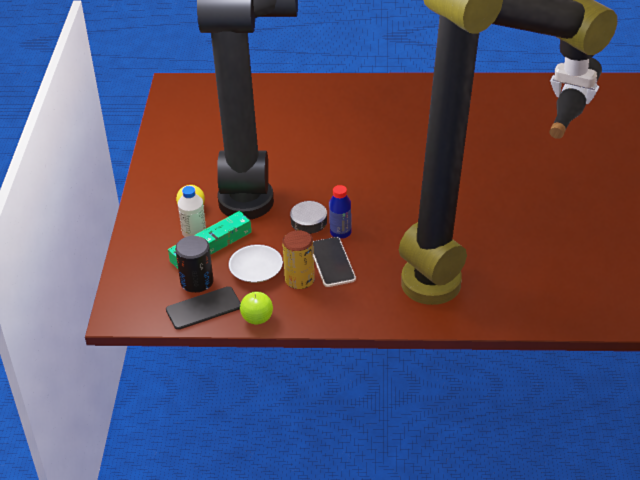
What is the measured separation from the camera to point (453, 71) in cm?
219.3

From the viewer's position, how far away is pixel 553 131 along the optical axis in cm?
248.1

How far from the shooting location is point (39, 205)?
2746 mm

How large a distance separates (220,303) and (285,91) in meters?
0.823

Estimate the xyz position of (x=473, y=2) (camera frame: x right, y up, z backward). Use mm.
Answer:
(272, 421, -2079)

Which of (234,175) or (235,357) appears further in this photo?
(235,357)

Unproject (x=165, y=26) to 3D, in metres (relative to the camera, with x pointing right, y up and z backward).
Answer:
(-0.677, 0.936, -5.143)

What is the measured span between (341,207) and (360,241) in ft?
0.335

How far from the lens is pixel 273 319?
2518 millimetres

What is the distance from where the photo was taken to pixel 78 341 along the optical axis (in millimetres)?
3110

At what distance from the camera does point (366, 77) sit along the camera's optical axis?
3197 mm

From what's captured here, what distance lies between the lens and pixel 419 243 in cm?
247.9

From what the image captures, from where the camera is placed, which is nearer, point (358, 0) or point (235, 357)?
point (235, 357)

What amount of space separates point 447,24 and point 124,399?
1.850 m

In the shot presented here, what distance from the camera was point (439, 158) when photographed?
2.321 meters

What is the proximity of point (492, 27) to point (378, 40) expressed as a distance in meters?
0.501
